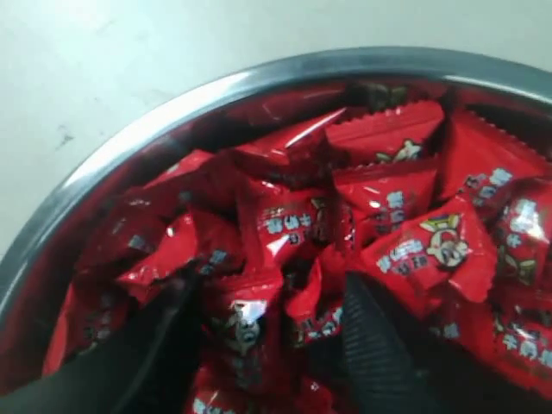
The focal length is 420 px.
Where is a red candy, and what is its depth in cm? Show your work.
Location: (479, 172)
Edges: (468, 197), (505, 132)
Size in pixels = √((505 - 468)² + (197 - 132)²) = 75 px
Real size ≈ 1.9 cm
Depth = focal length × real size / size in pixels = 420 × 1.9 / 75 = 10.6 cm
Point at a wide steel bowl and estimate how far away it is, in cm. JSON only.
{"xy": [210, 116], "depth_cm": 12.0}
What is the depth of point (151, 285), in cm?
12.6
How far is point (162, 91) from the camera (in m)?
0.16
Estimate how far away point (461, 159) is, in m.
0.12
